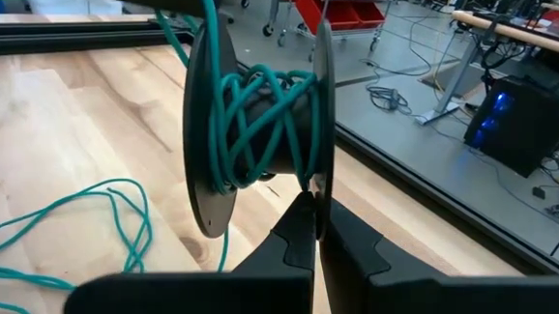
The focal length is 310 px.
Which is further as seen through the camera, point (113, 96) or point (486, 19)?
point (486, 19)

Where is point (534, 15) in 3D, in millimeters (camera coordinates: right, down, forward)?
(1511, -837, 1783)

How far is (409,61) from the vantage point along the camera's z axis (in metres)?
3.600

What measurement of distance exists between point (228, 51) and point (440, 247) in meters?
0.275

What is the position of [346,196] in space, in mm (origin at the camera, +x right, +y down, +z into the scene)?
(70, 41, 325)

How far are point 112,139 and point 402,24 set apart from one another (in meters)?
5.482

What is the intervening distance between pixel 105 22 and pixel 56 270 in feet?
1.595

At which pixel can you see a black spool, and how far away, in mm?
(209, 143), 99 mm

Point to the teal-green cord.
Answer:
(257, 123)

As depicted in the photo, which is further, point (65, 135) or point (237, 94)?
point (65, 135)

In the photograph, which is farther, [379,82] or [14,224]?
[379,82]

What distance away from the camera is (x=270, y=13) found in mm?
3314

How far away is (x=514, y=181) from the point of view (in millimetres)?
1886

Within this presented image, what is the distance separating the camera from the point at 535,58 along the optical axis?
1.957 metres

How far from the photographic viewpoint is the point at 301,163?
0.101 metres

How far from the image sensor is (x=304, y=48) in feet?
10.550

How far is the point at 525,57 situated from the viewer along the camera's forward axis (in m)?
1.995

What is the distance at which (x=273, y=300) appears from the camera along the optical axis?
3.5cm

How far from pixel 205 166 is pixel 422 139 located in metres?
2.264
